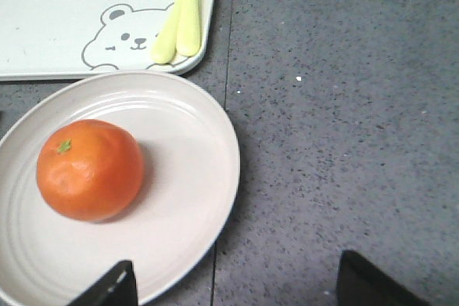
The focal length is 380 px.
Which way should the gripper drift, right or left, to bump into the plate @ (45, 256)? left
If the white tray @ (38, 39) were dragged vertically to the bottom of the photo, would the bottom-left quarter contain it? yes
